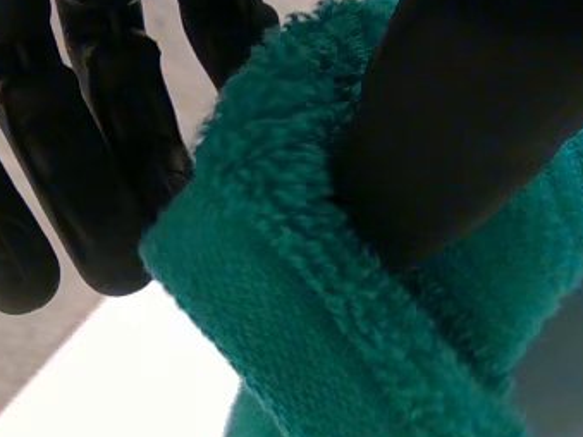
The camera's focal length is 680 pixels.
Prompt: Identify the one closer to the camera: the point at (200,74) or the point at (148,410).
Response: the point at (148,410)

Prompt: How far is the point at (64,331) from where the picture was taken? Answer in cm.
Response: 69.3 cm

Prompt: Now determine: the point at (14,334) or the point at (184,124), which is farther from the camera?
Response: the point at (184,124)

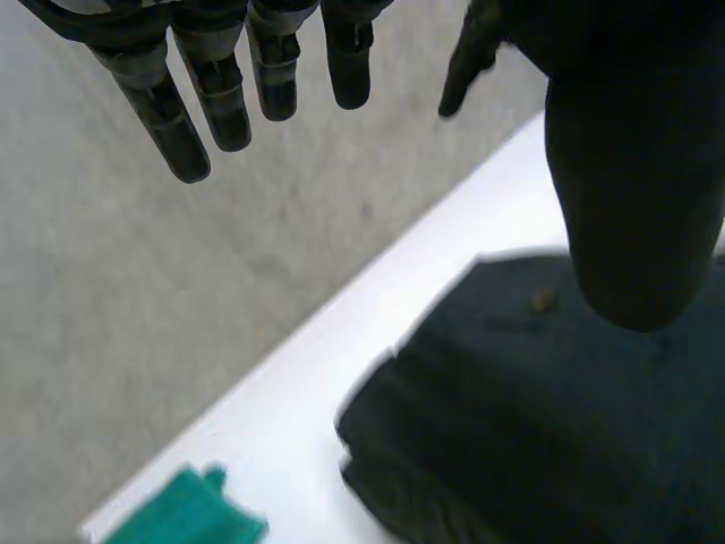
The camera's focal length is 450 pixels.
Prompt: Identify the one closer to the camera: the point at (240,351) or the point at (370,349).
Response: the point at (370,349)

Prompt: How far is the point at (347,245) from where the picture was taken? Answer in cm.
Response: 70.8 cm

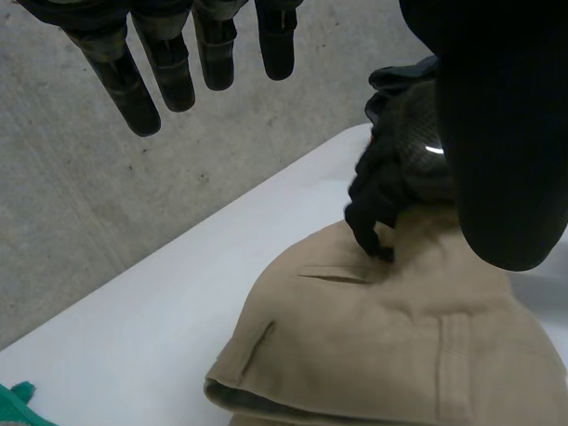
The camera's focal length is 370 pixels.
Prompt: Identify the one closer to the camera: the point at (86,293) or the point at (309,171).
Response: the point at (86,293)

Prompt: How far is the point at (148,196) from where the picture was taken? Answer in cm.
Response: 66.2 cm

